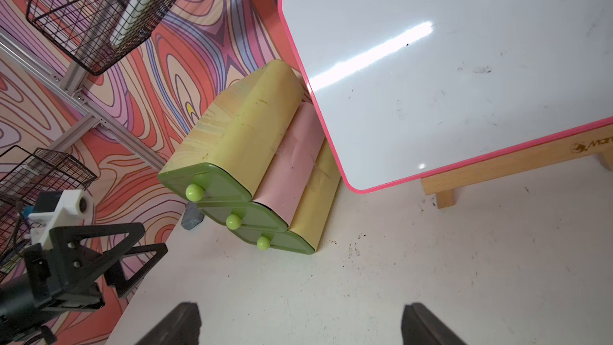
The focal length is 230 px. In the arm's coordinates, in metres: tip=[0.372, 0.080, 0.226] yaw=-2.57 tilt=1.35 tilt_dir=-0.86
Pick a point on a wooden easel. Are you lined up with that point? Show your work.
Wooden easel: pixel (521, 161)
Spot straight below the gripper: below the image
Gap right in the image ≈ 0.173 m
Gap up in the image ≈ 0.163 m
Image right, in the arm's axes = (cos(yaw), sin(yaw)) = (cos(-2.57), sin(-2.57)) = (-0.841, -0.541)
Image up, in the arm's axes = (-sin(yaw), cos(yaw)) = (0.541, -0.841)
Move = gap right × image right + gap up × image up = 0.173 × (-0.841, -0.541) + 0.163 × (0.541, -0.841) = (-0.057, -0.231) m
Target = tip + move = (0.372, 0.080) + (-0.057, -0.231) = (0.315, -0.151) m
Distance to move = √((-0.057)² + (-0.231)²) = 0.238 m
Lined up (within 0.02 m)? 0.238 ≥ 0.02, so no
